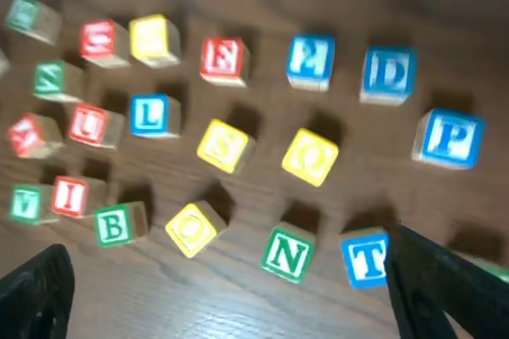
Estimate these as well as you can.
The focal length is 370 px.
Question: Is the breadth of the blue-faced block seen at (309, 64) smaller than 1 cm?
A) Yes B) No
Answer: B

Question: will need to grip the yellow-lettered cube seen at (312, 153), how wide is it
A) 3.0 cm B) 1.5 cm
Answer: A

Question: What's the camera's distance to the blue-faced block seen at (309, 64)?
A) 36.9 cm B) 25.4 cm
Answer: B

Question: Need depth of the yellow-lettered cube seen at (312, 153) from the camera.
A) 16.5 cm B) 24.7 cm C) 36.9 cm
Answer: B

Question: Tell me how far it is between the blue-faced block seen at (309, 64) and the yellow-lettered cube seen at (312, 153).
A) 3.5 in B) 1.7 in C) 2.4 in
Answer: C

